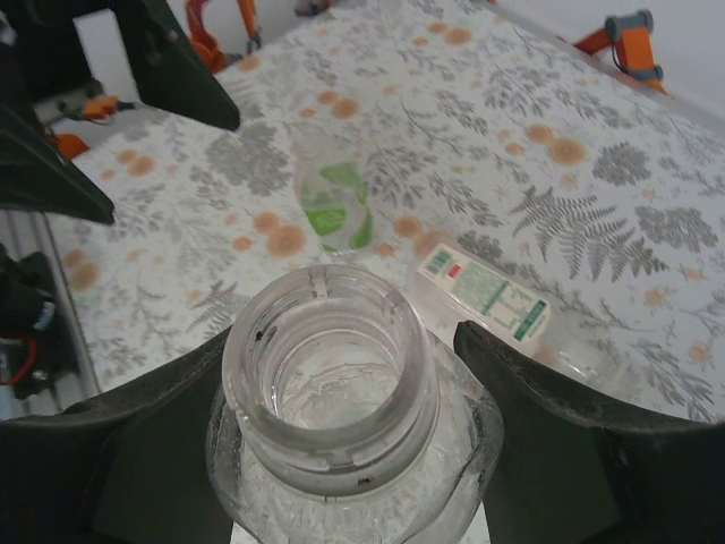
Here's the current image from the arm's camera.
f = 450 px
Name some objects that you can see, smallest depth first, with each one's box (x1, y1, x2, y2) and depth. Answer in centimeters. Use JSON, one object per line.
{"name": "clear bottle", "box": [407, 240, 637, 401], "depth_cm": 39.1}
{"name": "clear bottle", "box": [295, 131, 374, 257], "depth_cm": 40.3}

